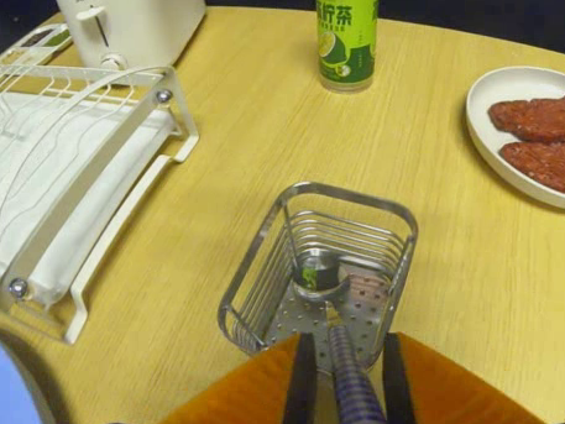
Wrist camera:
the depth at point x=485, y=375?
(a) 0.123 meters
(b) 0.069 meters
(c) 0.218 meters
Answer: (c) 0.218 meters
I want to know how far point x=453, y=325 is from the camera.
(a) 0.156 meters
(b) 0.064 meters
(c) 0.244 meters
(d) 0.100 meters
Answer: (c) 0.244 meters
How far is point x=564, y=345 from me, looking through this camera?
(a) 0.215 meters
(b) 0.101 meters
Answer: (a) 0.215 meters
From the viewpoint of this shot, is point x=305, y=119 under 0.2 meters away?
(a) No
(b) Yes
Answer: (a) No
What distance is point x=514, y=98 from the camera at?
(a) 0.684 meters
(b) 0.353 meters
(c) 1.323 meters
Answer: (b) 0.353 meters
